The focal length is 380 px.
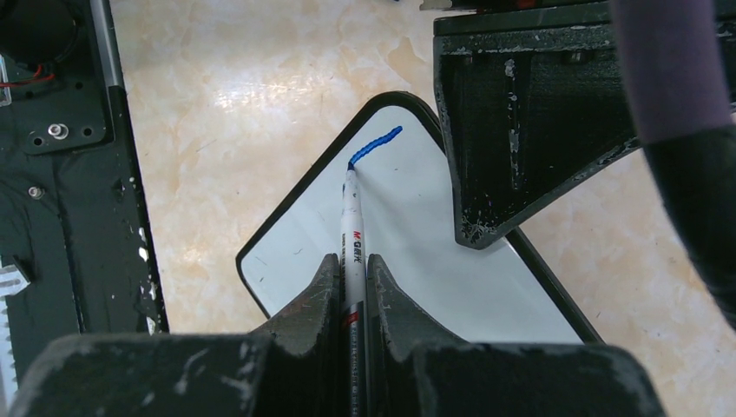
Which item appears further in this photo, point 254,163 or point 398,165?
point 254,163

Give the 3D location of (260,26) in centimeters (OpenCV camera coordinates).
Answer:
(-9.4, -16.2, 32.7)

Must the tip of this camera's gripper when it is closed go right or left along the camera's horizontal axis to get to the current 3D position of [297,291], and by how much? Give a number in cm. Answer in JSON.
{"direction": "left", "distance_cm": 4.4}

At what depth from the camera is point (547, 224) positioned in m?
0.327

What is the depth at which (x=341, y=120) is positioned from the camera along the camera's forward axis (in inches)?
12.80

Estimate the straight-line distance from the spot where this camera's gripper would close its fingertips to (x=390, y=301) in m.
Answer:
0.056

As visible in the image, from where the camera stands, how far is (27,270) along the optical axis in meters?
0.302

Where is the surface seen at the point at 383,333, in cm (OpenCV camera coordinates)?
(0.3, 2.4, 7.4)

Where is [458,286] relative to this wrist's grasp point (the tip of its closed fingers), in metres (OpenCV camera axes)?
(0.046, 0.014, 0.023)

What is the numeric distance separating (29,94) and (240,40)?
0.177 m

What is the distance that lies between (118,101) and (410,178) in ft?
0.947

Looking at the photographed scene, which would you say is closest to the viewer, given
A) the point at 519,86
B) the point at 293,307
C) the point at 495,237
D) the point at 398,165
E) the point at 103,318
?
the point at 293,307

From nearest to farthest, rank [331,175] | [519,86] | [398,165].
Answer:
[519,86]
[398,165]
[331,175]

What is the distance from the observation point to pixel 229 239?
316 millimetres

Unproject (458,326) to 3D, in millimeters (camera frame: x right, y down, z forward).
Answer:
(44, 56, 182)

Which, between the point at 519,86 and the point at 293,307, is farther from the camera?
the point at 519,86

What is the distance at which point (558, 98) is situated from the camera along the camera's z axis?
0.349ft

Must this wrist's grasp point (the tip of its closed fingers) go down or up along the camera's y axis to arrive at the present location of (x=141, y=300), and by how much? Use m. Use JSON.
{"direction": "down", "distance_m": 0.053}

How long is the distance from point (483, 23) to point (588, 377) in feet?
0.315

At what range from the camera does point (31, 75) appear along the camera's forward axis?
0.307 meters

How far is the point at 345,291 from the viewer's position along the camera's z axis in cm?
10.6

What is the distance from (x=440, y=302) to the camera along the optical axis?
0.599 ft

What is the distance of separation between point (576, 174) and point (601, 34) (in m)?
0.041

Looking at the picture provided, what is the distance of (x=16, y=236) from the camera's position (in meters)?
0.303

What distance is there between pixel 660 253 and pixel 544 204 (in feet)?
0.945

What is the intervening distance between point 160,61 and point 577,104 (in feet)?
1.112

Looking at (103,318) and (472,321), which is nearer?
(472,321)
